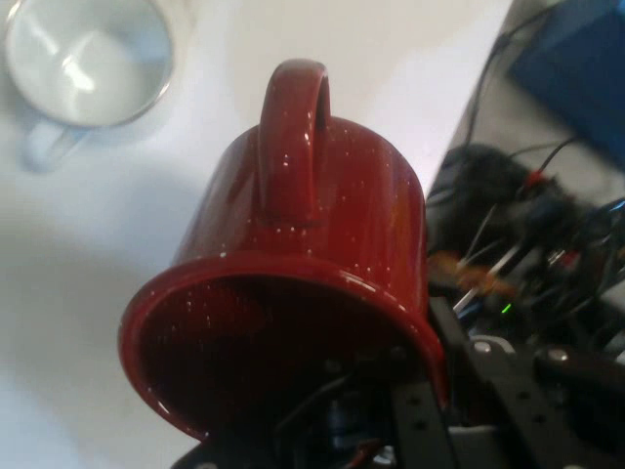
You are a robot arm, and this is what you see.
### How far does the pale mug @ (x=89, y=60) sit from the spot at (x=54, y=259)?
Roughly 5.0 inches in a straight line.

### what is distance between the spot at (x=18, y=444) and the spot at (x=187, y=349)
10.1 inches

### Looking at this photo, what's the depth of the pale mug @ (x=89, y=60)?
About 14.5 inches.

### Looking at this photo, what's the depth of the spot at (x=372, y=116)?
Its depth is about 16.1 inches.

### which is nearer, the spot at (x=187, y=349) or the spot at (x=54, y=259)
Going with the spot at (x=187, y=349).

### Looking at this photo, what's the depth of the spot at (x=18, y=444)?
Roughly 14.9 inches from the viewpoint.

